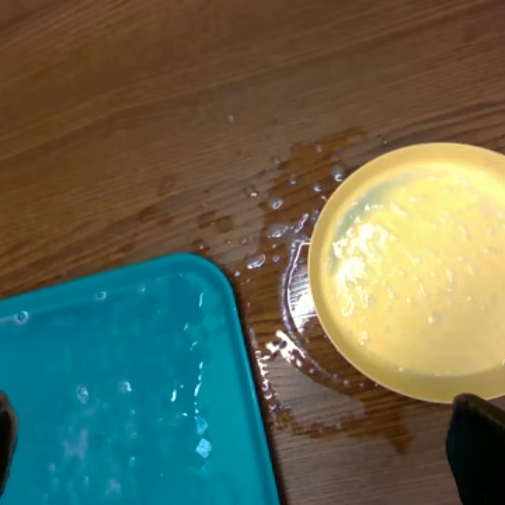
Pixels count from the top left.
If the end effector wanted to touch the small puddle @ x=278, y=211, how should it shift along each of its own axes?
4.0 cm to the right; 5.9 cm down; 29.3 cm forward
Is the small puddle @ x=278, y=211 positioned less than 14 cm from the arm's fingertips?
no
